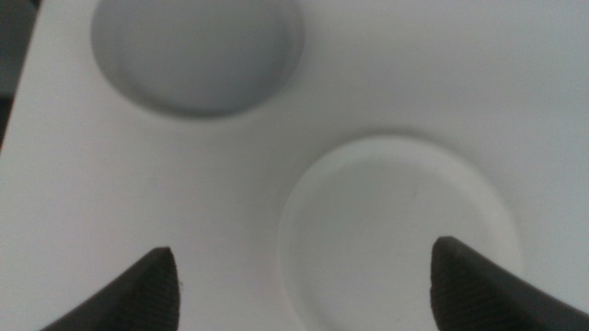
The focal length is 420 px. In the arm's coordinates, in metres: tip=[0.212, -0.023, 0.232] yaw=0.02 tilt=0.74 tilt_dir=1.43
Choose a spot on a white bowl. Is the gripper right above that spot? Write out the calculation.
White bowl: at (396, 229)
Going straight down, the gripper lands at: (264, 306)
Error right in the image ≈ 0.108 m
Error up in the image ≈ 0.058 m
Image right, in the arm's axes = (cos(yaw), sin(yaw)) = (cos(0.02), sin(0.02)) = (1.000, 0.020)
Image up, in the arm's axes = (-sin(yaw), cos(yaw)) = (-0.020, 1.000)
Move = error right · image right + error up · image up = 0.108 · (1.000, 0.020) + 0.058 · (-0.020, 1.000) = (0.107, 0.060) m
Goal = tip + move = (0.212, -0.023) + (0.107, 0.060) = (0.319, 0.037) m
Length of the move = √(0.107² + 0.060²) = 0.123 m
Lined up (within 0.02 m)? 0.123 ≥ 0.02, so no
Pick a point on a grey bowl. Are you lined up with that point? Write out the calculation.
Grey bowl: at (196, 51)
Going straight down, the gripper lands at: (264, 306)
Error right in the image ≈ -0.063 m
Error up in the image ≈ 0.226 m
Image right, in the arm's axes = (cos(yaw), sin(yaw)) = (cos(0.02), sin(0.02)) = (1.000, 0.020)
Image up, in the arm's axes = (-sin(yaw), cos(yaw)) = (-0.020, 1.000)
Move = error right · image right + error up · image up = -0.063 · (1.000, 0.020) + 0.226 · (-0.020, 1.000) = (-0.068, 0.225) m
Goal = tip + move = (0.212, -0.023) + (-0.068, 0.225) = (0.144, 0.202) m
Length of the move = √((-0.068)² + 0.225²) = 0.235 m
Lined up (within 0.02 m)? 0.235 ≥ 0.02, so no
